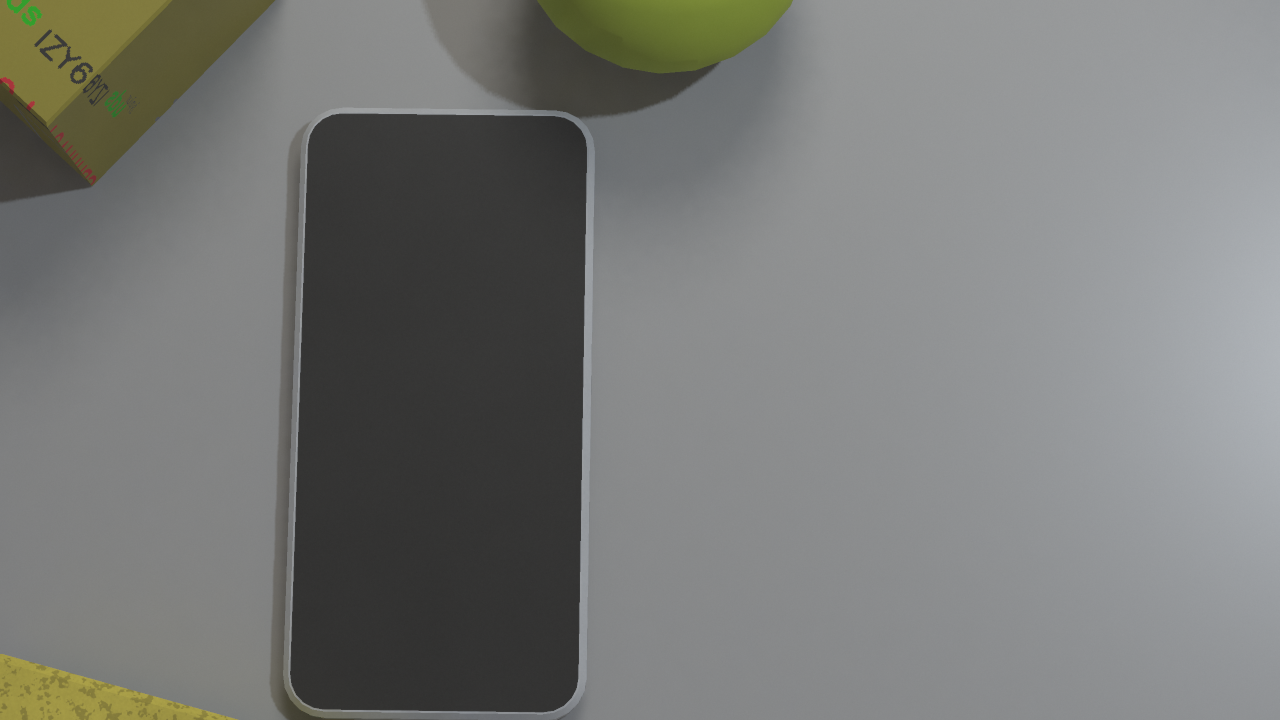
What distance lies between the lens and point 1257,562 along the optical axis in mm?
768

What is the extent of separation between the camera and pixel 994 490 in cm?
77.1

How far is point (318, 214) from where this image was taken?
0.78 meters

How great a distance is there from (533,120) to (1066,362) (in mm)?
154

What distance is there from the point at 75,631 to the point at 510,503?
11.7cm

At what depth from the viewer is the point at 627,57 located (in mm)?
750

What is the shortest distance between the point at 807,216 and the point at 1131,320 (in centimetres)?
9.0

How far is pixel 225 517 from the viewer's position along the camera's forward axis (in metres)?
0.77

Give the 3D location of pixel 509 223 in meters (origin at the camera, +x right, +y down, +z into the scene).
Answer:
(-0.034, -0.036, 0.775)

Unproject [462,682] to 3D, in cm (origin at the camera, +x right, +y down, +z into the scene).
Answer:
(-4.5, 8.2, 75.4)

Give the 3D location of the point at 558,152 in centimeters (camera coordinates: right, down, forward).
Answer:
(-2.1, -5.5, 77.8)

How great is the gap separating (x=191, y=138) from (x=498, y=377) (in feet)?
0.35

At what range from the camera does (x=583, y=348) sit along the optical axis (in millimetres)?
769

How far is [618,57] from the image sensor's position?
75.2 centimetres

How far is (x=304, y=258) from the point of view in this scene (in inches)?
30.44

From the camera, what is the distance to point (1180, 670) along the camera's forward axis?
76.3 centimetres

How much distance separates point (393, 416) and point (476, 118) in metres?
0.08

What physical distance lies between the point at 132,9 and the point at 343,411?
11.7cm
